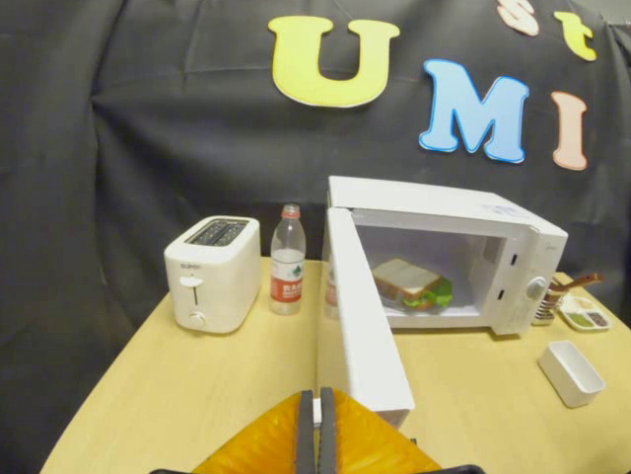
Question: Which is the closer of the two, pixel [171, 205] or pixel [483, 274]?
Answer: Pixel [483, 274].

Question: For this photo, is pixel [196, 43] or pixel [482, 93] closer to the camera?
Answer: Pixel [196, 43].

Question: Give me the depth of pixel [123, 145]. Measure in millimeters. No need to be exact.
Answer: Around 718 mm.

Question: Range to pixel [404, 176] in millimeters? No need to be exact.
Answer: Around 812 mm.

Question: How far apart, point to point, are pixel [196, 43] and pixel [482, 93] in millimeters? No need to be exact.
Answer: Around 810 mm.

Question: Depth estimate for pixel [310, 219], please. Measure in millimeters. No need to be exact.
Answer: Around 818 mm.

